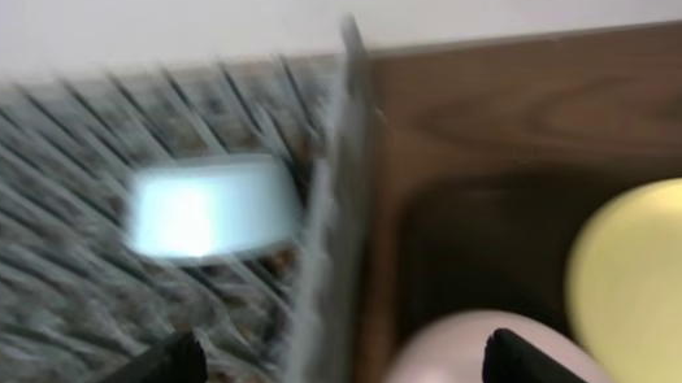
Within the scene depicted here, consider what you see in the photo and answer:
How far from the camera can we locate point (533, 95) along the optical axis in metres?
0.372

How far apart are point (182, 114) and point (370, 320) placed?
0.274 m

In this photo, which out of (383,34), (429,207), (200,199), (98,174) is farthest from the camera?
(383,34)

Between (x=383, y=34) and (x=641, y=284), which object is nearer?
(x=641, y=284)

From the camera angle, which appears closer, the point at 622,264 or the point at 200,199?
the point at 200,199

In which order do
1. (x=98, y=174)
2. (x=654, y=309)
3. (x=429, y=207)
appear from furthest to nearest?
(x=98, y=174) → (x=429, y=207) → (x=654, y=309)

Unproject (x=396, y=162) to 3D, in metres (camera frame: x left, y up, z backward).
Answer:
(-0.048, 0.024, -0.365)

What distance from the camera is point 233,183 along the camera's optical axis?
244mm

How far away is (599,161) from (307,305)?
0.845 ft

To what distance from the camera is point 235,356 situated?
0.942 ft

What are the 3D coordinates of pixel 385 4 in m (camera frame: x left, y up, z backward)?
(-0.041, 0.174, -0.397)

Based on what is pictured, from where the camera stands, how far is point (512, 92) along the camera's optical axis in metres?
0.378

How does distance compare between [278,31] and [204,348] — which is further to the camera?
[278,31]

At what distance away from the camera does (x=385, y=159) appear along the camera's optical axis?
1.216 ft

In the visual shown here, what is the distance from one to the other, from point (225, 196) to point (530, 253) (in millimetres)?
213

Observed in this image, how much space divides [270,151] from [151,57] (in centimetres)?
21.3

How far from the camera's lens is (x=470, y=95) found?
0.388 m

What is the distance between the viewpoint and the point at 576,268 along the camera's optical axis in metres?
0.285

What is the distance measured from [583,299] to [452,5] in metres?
0.273

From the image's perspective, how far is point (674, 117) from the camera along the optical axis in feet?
1.085

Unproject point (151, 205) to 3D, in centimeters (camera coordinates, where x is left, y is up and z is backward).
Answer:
(11.3, -0.9, -24.8)

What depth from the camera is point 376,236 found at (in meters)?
0.331

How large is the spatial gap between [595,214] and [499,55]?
0.182m
